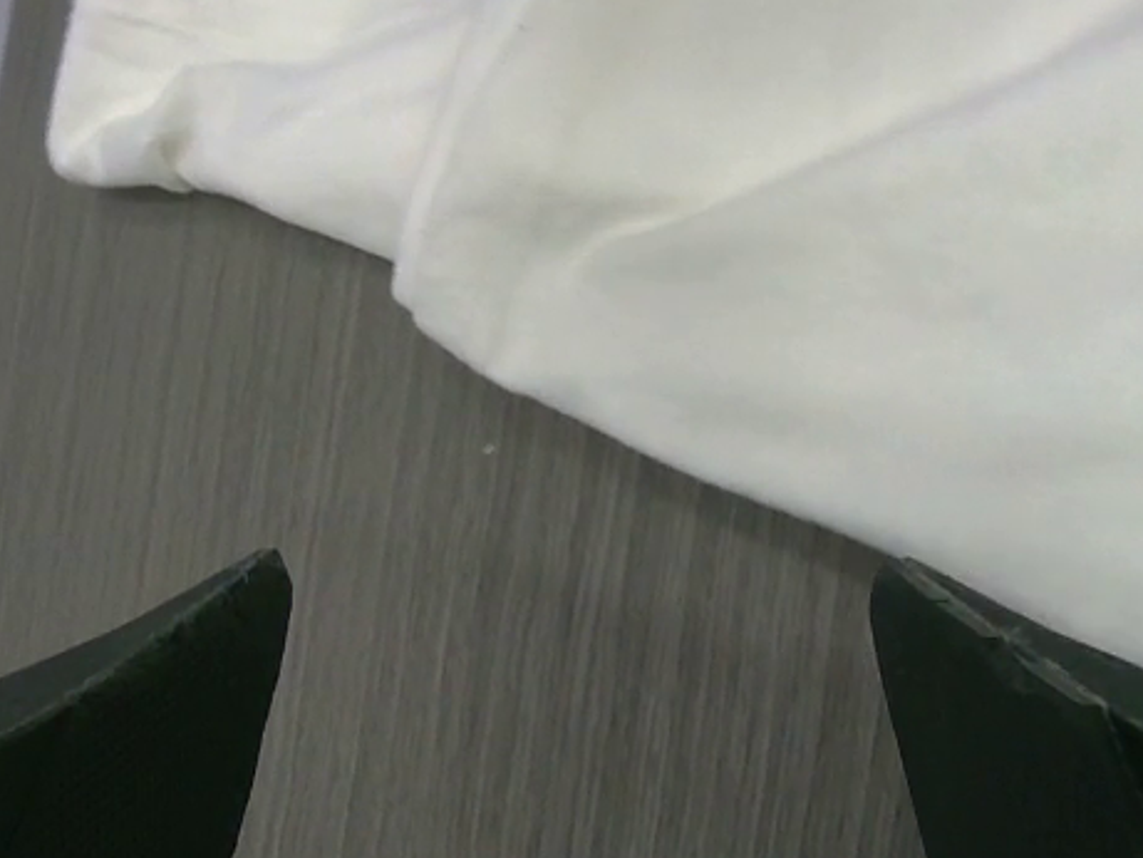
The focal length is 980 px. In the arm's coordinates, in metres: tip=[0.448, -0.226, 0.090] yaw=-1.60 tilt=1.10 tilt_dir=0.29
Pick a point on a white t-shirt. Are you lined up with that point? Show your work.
White t-shirt: pixel (933, 184)
Spot straight below the gripper: (768, 580)
Offset right in the picture ≈ 0.044 m
Offset up in the picture ≈ 0.072 m
Picture right, in the arm's axes = (cos(yaw), sin(yaw)) = (cos(-1.60), sin(-1.60)) = (-0.029, -1.000)
Picture up, in the arm's axes = (-sin(yaw), cos(yaw)) = (1.000, -0.029)
Move = offset right × picture right + offset up × picture up = 0.044 × (-0.029, -1.000) + 0.072 × (1.000, -0.029) = (0.071, -0.046) m
Goal = tip + move = (0.448, -0.226) + (0.071, -0.046) = (0.519, -0.272) m
Distance to move = √(0.071² + (-0.046)²) = 0.085 m
Lined up (within 0.02 m)? 0.085 ≥ 0.02, so no
